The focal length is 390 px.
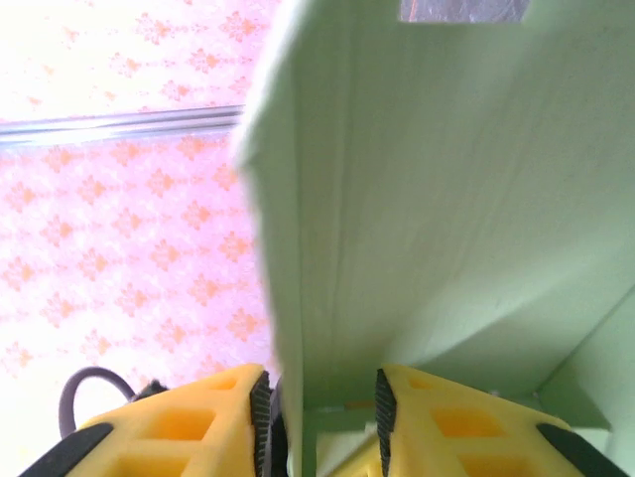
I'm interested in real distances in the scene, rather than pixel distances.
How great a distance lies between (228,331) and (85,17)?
0.511 metres

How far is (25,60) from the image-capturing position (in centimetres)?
57.0

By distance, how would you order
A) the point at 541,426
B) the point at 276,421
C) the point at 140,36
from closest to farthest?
1. the point at 541,426
2. the point at 276,421
3. the point at 140,36

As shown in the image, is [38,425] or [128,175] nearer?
[38,425]

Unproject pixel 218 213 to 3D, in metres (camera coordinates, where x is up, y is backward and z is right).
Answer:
(0.042, -0.732, -0.194)

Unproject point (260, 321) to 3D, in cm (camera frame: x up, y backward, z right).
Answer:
(-15.2, -68.5, -10.8)

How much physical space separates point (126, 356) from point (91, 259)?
0.597ft

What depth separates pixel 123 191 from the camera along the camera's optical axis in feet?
2.368

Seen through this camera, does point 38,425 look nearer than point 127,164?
Yes

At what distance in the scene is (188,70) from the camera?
64.5 cm

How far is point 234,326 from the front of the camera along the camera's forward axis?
0.679 meters

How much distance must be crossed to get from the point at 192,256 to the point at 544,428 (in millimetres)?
697

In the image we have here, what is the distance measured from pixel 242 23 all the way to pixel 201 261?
15.66 inches

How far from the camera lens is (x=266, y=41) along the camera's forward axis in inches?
23.94

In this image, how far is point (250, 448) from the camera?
0.244 feet

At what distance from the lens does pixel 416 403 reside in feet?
0.227

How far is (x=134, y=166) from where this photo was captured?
736 millimetres
